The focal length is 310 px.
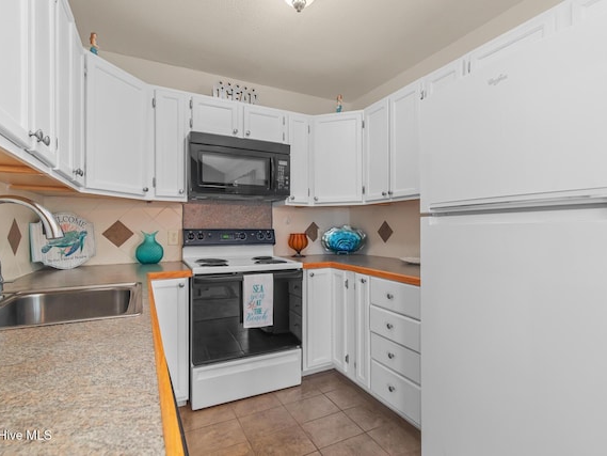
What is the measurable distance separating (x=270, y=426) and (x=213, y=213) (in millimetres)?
1606

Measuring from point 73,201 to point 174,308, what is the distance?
1130 mm

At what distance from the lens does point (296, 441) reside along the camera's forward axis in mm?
1674

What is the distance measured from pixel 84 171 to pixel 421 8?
220 cm

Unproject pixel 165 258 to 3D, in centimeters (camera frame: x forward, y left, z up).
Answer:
(244, 110, -25)

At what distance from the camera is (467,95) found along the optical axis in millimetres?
1144

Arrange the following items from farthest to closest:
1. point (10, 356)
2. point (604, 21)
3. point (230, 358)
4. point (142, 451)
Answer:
point (230, 358) > point (604, 21) > point (10, 356) > point (142, 451)

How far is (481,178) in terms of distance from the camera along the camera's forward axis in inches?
43.0

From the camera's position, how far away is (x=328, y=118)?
2684mm

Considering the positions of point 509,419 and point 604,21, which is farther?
point 509,419

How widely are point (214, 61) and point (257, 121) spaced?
58cm

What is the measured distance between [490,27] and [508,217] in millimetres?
1736

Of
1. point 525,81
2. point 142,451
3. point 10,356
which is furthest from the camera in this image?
point 525,81

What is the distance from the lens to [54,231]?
3.25 ft

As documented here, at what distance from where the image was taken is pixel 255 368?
2103 mm

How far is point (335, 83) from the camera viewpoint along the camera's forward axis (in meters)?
2.89

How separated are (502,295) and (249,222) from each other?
6.73ft

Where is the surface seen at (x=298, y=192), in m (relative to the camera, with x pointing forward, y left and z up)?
(2.66, 0.05, 0.30)

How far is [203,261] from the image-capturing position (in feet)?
7.57

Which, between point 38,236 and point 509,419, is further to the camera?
point 38,236

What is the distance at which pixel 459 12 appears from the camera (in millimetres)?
1945

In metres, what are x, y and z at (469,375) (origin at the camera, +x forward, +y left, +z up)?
(1.12, -0.59, -0.52)

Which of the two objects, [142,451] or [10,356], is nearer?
[142,451]
